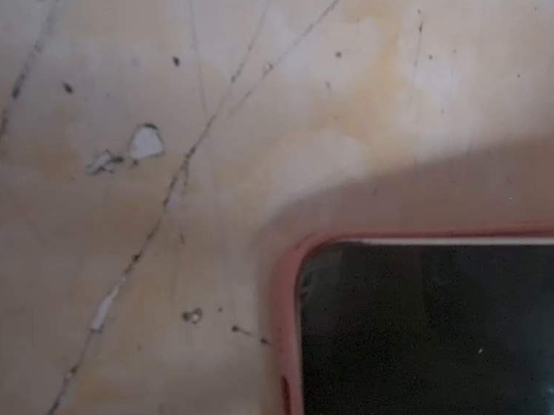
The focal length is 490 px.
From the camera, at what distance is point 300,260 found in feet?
0.40

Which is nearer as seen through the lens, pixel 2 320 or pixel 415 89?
pixel 2 320

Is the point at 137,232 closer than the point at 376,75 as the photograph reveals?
Yes

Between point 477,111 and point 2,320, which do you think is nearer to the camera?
point 2,320

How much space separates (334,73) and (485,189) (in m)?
0.06

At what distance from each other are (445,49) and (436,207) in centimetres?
4.4

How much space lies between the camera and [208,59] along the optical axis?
0.13 meters

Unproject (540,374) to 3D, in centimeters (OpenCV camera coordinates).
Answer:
(6.5, 3.8, 10.8)

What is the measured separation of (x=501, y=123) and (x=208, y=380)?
113mm

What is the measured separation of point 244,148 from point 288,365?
1.93 inches

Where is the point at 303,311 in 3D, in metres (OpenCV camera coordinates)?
(0.007, 0.023, 0.118)

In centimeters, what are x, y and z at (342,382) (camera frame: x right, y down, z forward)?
(1.5, 3.9, 11.6)

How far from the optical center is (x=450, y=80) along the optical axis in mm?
148

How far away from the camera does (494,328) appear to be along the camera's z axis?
111mm

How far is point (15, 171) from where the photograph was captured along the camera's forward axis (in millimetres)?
113

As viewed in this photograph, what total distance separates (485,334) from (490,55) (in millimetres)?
87

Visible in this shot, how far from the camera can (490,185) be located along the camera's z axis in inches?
5.92

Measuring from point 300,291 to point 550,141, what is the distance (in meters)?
0.11

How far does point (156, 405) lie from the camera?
0.12 meters

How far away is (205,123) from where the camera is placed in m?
0.12

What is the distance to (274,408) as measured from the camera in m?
0.12
